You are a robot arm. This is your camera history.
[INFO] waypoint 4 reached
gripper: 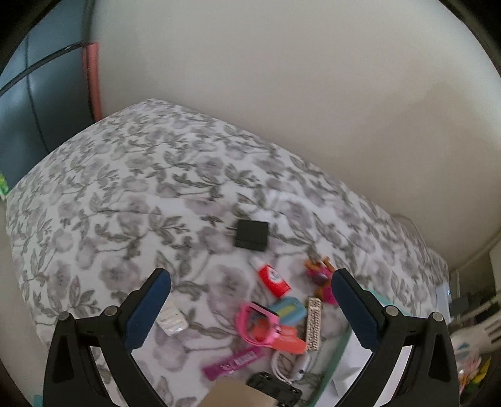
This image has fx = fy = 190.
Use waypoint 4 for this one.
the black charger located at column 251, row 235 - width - 51 millimetres
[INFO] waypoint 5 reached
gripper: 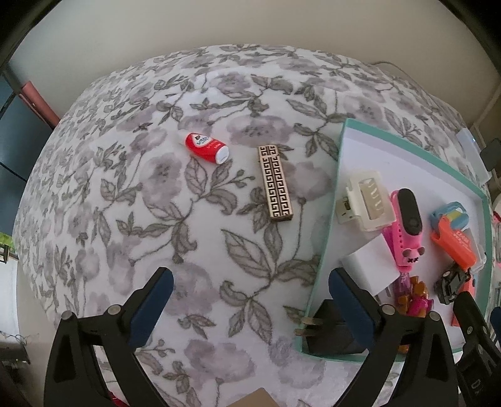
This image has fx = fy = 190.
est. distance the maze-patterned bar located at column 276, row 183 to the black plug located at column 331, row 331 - 134 millimetres
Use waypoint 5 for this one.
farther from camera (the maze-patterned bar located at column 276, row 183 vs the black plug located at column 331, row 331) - The maze-patterned bar
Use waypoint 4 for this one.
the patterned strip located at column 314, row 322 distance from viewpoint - 231 millimetres
